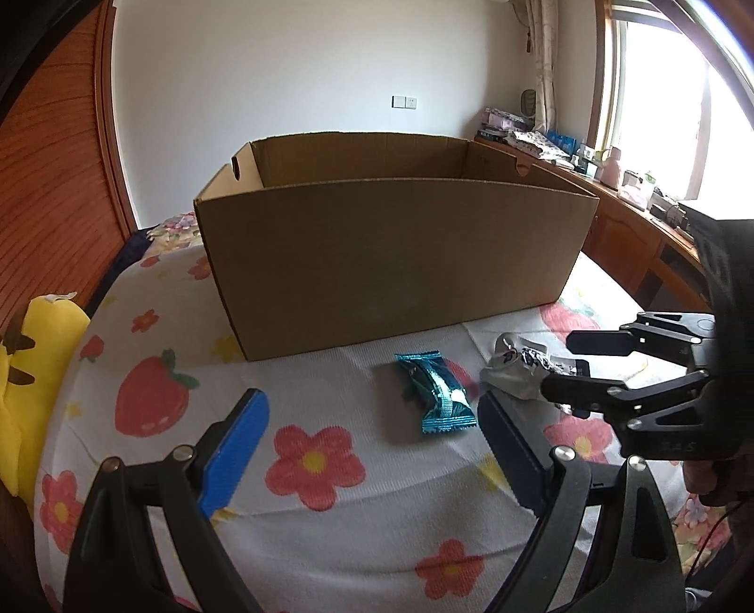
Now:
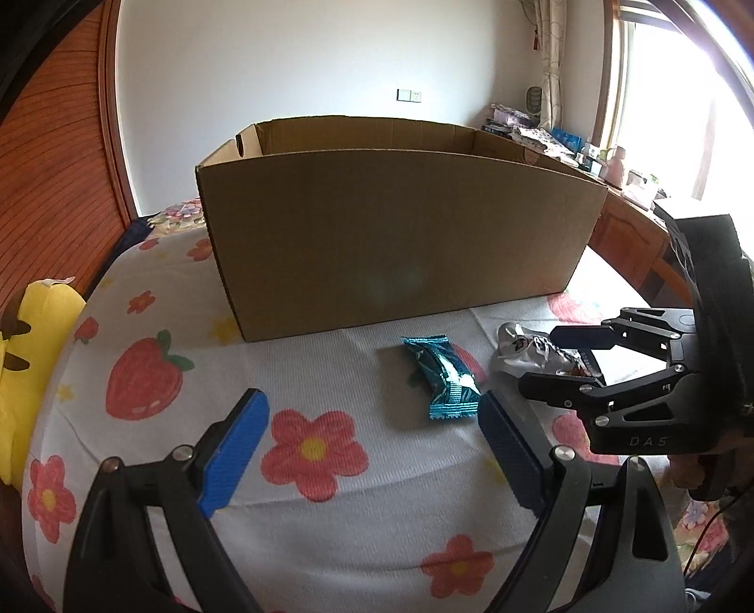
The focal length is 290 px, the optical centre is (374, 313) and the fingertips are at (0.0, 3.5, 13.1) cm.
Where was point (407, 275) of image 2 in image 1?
[401, 294]
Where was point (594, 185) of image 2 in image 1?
[585, 197]
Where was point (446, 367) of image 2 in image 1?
[438, 383]
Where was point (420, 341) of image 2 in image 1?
[414, 358]
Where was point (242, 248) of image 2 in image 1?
[241, 275]
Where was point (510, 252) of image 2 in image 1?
[500, 268]
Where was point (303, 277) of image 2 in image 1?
[300, 300]
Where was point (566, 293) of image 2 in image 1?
[559, 303]
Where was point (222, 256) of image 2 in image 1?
[221, 283]
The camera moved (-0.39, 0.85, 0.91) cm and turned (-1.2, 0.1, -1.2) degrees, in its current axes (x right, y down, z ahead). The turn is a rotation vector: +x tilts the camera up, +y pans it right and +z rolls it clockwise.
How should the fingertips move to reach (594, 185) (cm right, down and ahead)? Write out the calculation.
Same point in image 1: (585, 197)
Lens distortion: too large to triangulate
Depth ≈ 16.7 cm
Right of the camera ≈ 17.8 cm
Down from the camera ≈ -10.4 cm
Offset = (right, down, depth) − fingertips = (17.8, -10.4, 16.7) − (0.0, 3.5, 13.1) = (17.8, -13.9, 3.6) cm
Would the fingertips close on that exact spot? no
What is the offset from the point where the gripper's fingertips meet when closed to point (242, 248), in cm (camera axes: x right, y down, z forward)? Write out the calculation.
Same point in image 1: (241, 275)
Lens distortion: too large to triangulate
Depth ≈ 13.8 cm
Right of the camera ≈ -6.9 cm
Down from the camera ≈ -3.4 cm
Offset = (right, down, depth) − fingertips = (-6.9, -3.4, 13.8) − (0.0, 3.5, 13.1) = (-6.9, -6.9, 0.7) cm
Would the fingertips close on that exact spot? no
